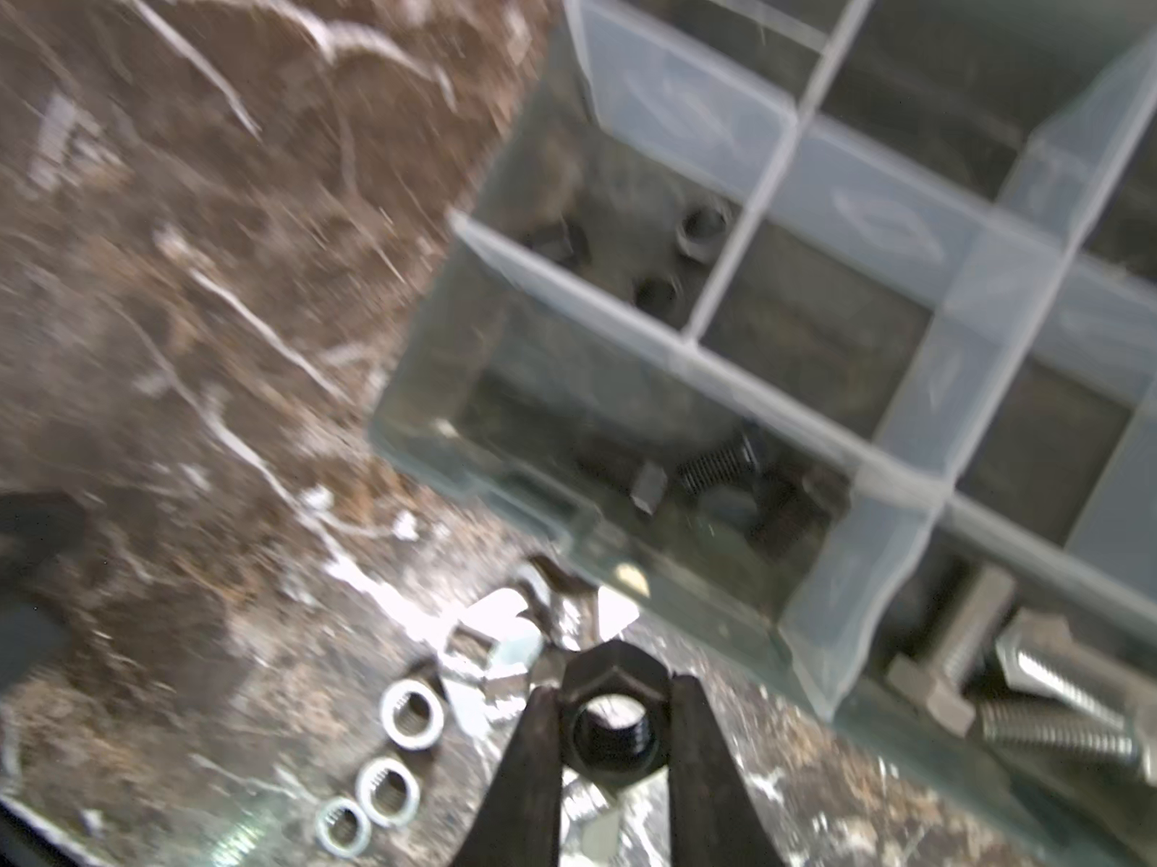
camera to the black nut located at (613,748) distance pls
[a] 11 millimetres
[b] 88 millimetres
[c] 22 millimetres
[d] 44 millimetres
b
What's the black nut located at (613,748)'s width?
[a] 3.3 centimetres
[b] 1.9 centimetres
b
